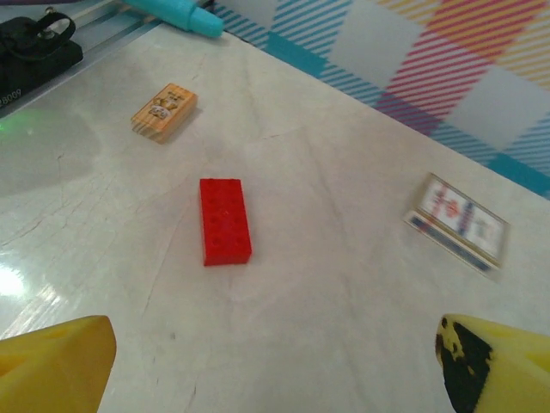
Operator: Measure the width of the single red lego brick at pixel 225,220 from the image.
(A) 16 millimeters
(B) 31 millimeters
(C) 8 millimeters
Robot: (B) 31 millimeters
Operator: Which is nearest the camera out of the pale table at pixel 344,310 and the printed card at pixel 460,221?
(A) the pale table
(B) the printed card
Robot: (A) the pale table
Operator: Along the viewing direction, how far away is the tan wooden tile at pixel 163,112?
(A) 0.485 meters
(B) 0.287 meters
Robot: (B) 0.287 meters
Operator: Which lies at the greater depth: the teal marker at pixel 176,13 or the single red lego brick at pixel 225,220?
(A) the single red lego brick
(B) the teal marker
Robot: (B) the teal marker
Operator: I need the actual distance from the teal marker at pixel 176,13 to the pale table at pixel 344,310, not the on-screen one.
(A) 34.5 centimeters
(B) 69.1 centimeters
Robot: (A) 34.5 centimeters
